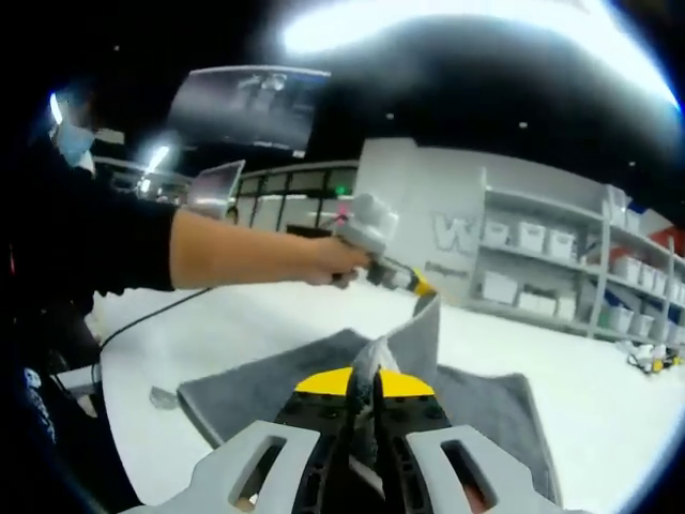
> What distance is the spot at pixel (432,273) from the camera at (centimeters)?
Roughly 287.7 cm.
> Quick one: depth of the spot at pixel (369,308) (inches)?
It's roughly 29.5 in from the lens.
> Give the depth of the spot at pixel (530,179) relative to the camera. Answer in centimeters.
233.8 cm from the camera.
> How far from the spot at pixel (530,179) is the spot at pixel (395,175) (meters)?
About 2.057 m, straight-line.
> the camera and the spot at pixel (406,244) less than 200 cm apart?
nope
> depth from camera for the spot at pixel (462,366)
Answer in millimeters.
The spot at pixel (462,366) sits about 380 mm away.
